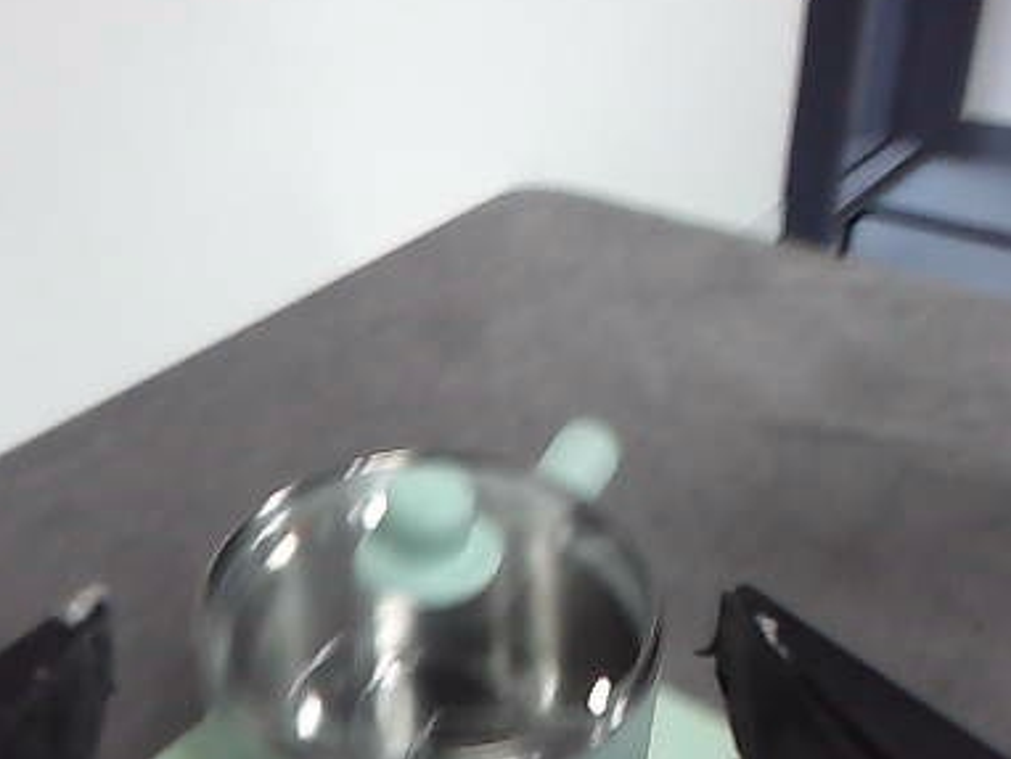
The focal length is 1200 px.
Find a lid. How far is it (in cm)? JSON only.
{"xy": [459, 593], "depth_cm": 39.1}
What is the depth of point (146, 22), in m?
0.76
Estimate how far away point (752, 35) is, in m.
1.45
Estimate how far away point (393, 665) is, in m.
0.47
